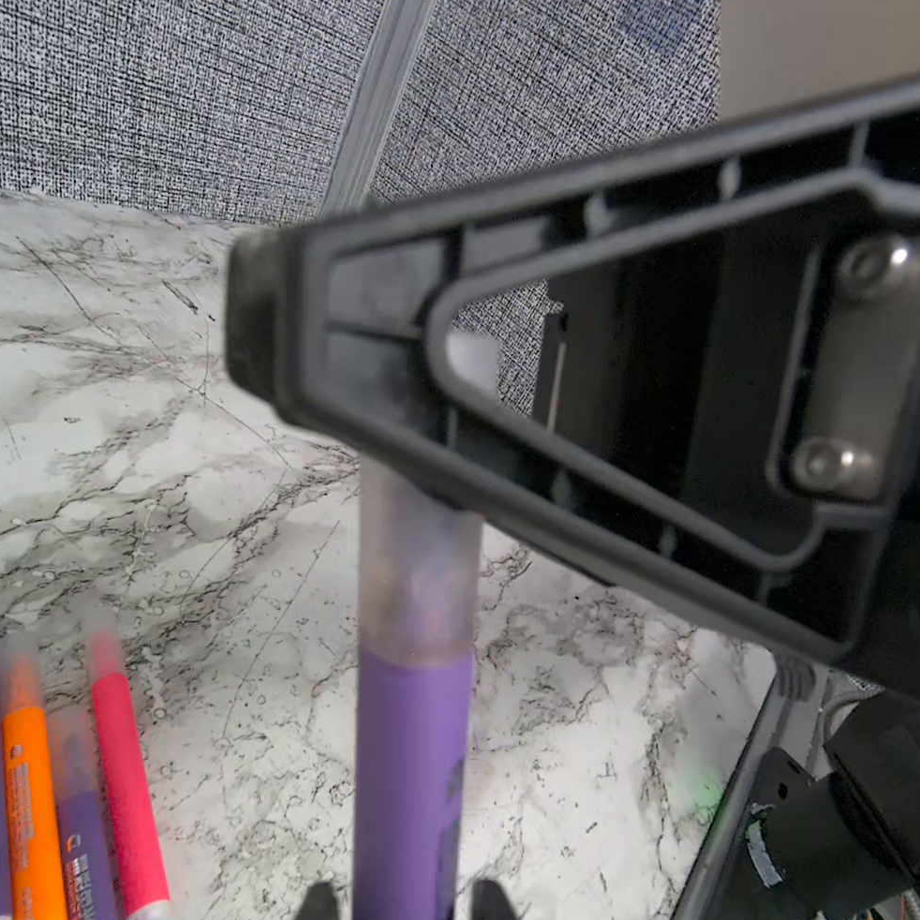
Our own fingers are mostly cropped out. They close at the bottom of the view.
(1) how far r the fingers from the purple pen at <410, 789>
Solution: ~2.5 cm
